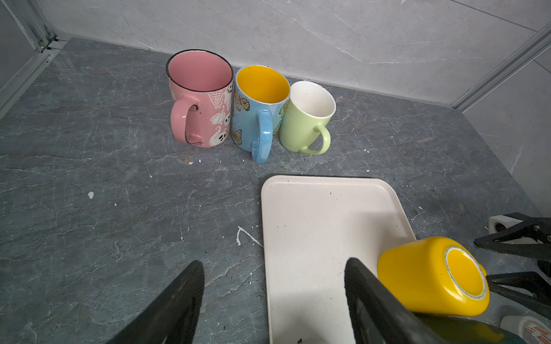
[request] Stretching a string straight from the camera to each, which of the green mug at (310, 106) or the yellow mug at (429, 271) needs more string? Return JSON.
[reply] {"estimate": "the green mug"}
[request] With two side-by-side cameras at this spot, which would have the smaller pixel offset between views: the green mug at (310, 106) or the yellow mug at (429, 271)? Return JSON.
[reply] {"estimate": "the green mug"}
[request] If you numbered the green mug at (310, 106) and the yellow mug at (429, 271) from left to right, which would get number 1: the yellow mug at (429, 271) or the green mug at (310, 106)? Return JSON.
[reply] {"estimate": "the green mug"}
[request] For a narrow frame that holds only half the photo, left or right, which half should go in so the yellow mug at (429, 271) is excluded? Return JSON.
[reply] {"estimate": "left"}
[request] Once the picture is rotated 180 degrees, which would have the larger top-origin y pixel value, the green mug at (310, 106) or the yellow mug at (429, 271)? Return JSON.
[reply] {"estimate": "the green mug"}
